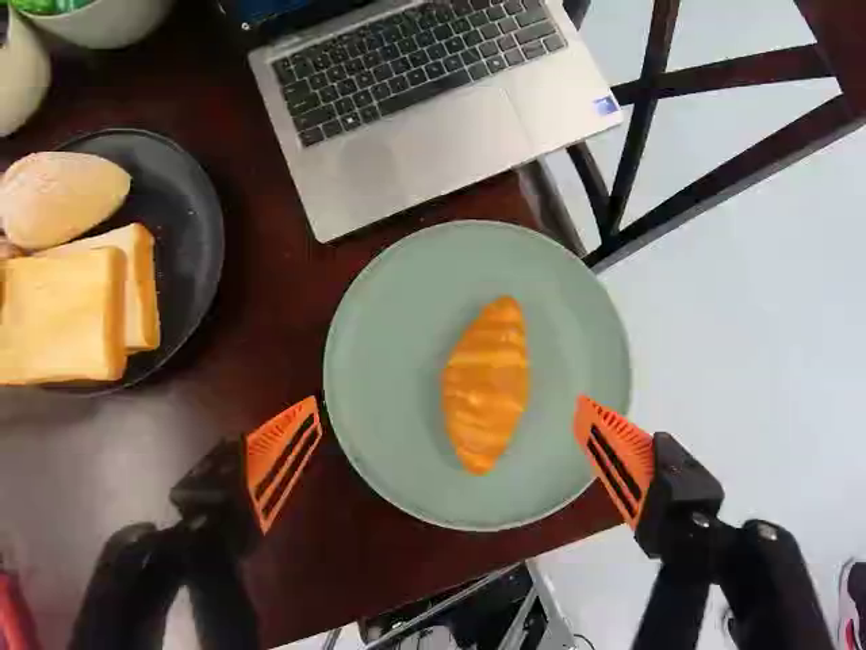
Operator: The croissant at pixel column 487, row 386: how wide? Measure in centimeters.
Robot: 6.6cm
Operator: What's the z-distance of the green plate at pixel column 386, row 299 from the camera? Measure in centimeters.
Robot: 27.8cm
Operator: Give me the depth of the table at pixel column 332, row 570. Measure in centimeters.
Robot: 26.3cm
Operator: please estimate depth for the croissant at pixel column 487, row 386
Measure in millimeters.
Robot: 233mm
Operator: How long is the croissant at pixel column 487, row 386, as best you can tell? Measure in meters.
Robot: 0.131m
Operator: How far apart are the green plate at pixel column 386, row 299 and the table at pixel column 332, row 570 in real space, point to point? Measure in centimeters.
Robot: 23.0cm
